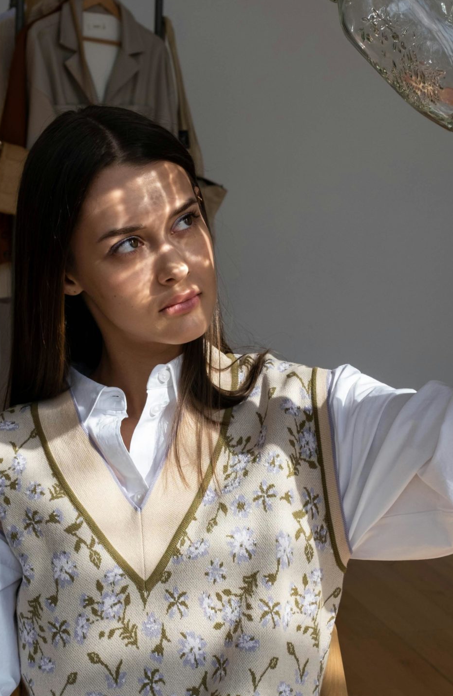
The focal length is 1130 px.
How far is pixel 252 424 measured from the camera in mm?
1293

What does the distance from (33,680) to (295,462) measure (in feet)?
1.22

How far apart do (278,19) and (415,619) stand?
2340 mm

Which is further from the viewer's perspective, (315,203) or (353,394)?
(315,203)

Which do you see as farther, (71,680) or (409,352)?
(409,352)

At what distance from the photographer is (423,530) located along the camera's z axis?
1.19m

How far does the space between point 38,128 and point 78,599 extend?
1.99 meters

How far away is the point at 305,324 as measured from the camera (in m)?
4.57

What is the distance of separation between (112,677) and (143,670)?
3 cm

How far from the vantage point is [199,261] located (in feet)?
4.21

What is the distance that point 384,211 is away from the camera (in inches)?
181

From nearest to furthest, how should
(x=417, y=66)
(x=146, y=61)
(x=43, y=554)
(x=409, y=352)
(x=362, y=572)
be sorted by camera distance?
1. (x=417, y=66)
2. (x=43, y=554)
3. (x=146, y=61)
4. (x=362, y=572)
5. (x=409, y=352)

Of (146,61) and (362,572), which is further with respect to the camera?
(362,572)

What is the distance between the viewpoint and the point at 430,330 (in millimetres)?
4683

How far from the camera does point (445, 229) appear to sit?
466 centimetres

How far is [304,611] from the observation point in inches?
47.8

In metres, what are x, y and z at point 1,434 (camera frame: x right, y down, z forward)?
(-0.26, 0.10, 1.30)

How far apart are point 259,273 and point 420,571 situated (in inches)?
53.4

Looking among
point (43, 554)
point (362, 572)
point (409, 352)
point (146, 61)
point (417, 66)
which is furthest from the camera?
point (409, 352)

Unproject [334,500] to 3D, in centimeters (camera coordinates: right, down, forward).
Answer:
(12, 17, 124)

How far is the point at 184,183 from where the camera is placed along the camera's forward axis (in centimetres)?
134

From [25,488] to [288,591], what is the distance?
311mm

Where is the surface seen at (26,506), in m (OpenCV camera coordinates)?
(-0.22, 0.17, 1.24)
